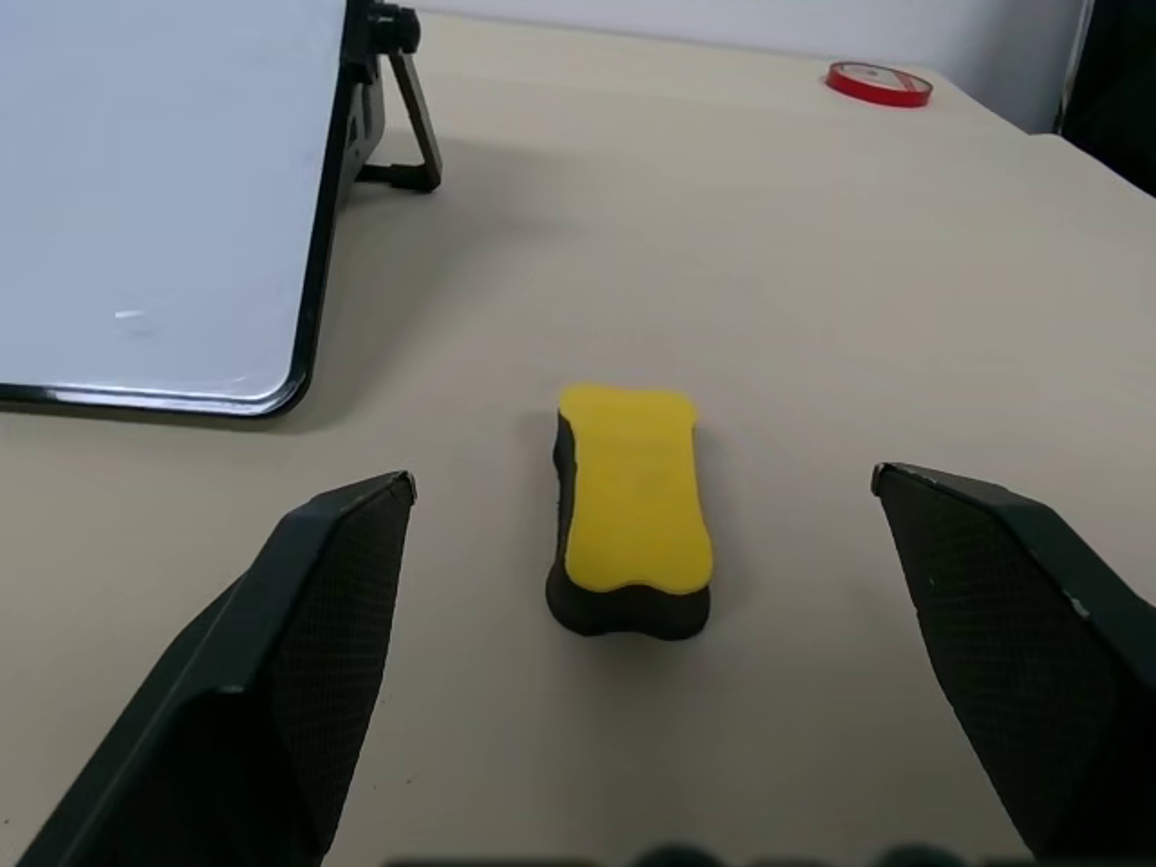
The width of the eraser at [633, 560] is 3 centimetres.
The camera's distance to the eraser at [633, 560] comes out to 15 centimetres.
